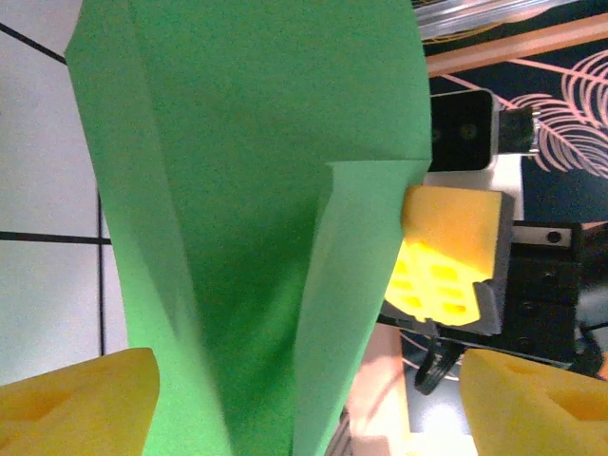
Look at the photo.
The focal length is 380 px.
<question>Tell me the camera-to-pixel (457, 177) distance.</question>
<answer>203 mm</answer>
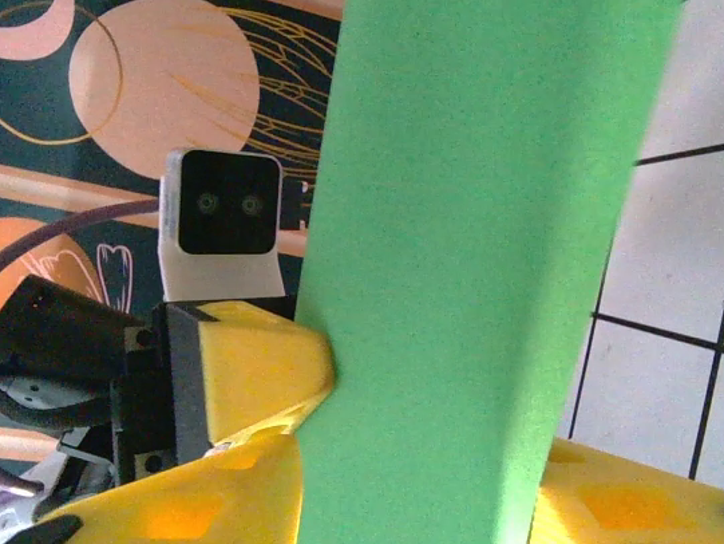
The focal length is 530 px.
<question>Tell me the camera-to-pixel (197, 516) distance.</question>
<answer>73 mm</answer>
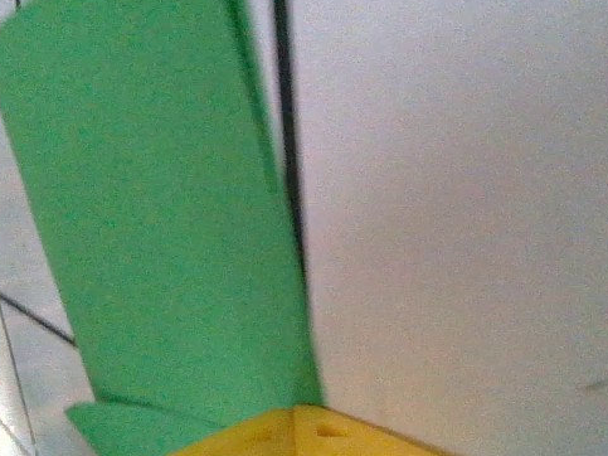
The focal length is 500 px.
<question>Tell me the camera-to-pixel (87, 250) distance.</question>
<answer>140 mm</answer>
